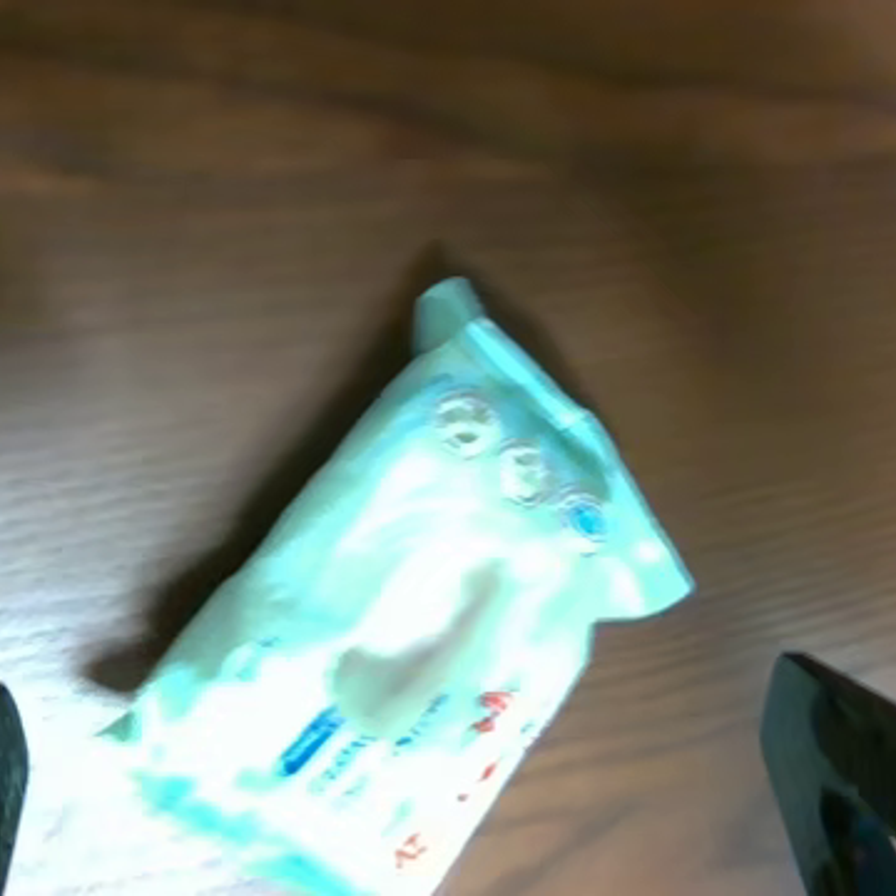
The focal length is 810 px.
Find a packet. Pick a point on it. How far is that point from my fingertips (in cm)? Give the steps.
Where the fingertips would meet: at (371, 741), depth ≈ 9.5 cm
Packet: at (344, 705), depth ≈ 15.8 cm
Ahead = object depth - fingertip depth = 15.8 - 9.5 = 6.3 cm
Right of the fingertips ≈ -0.5 cm
Down from the fingertips ≈ 1.6 cm
Distance = √(ahead² + right² + down²) = √(6.3² + (-0.5)² + 1.6²) = 6.5 cm
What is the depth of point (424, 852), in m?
0.168
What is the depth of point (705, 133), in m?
0.202
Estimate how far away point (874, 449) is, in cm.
24.7
